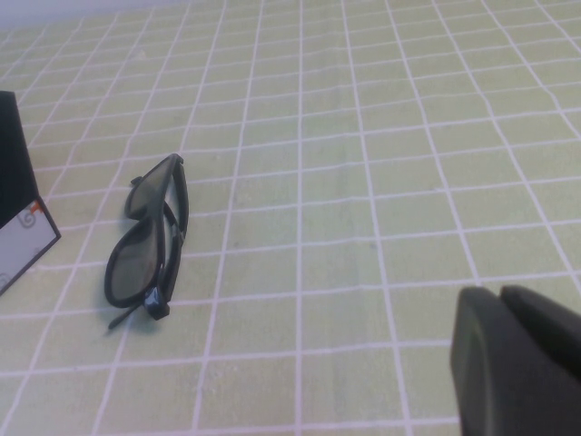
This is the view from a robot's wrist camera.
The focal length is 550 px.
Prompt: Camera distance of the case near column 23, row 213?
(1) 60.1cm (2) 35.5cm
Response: 2

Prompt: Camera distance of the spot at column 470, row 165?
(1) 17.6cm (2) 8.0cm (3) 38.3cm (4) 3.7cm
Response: 3

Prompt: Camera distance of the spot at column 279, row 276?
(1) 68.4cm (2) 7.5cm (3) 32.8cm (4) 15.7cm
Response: 3

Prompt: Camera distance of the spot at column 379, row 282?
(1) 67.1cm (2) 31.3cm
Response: 2

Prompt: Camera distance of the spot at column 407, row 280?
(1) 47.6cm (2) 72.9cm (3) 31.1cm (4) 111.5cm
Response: 3

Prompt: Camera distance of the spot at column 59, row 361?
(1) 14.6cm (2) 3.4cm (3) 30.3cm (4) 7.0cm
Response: 3

